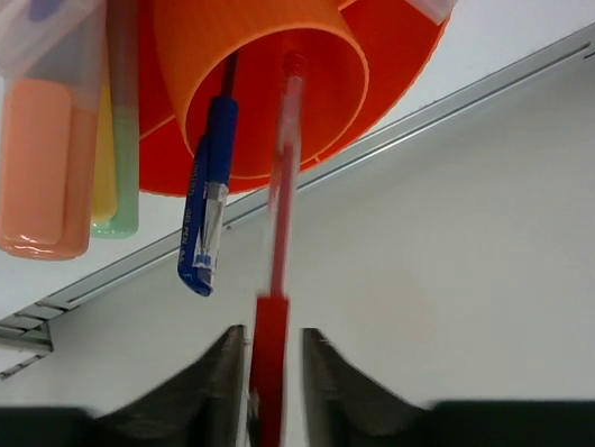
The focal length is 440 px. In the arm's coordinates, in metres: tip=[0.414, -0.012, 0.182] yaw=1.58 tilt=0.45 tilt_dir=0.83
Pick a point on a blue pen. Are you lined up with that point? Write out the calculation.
Blue pen: pixel (209, 188)
Going straight down, the gripper lands at: (153, 6)
Gap right in the picture ≈ -0.006 m, ignoring height (the point only appears right of the landing spot because of the viewpoint)
Gap up in the picture ≈ 0.027 m, ignoring height (the point only appears below the landing spot because of the viewpoint)
Picture right, in the arm's axes = (cos(yaw), sin(yaw)) = (cos(1.58), sin(1.58)) = (-0.009, 1.000)
Picture up, in the arm's axes = (-sin(yaw), cos(yaw)) = (-1.000, -0.009)
Move = gap right * picture right + gap up * picture up = -0.006 * (-0.009, 1.000) + 0.027 * (-1.000, -0.009) = (-0.027, -0.006) m
New position = tip + move = (0.414, -0.012) + (-0.027, -0.006) = (0.387, -0.018) m
Length of the move = sqrt((-0.027)^2 + (-0.006)^2) = 0.028 m
Lined up (within 0.02 m)? 0.028 >= 0.02, so no
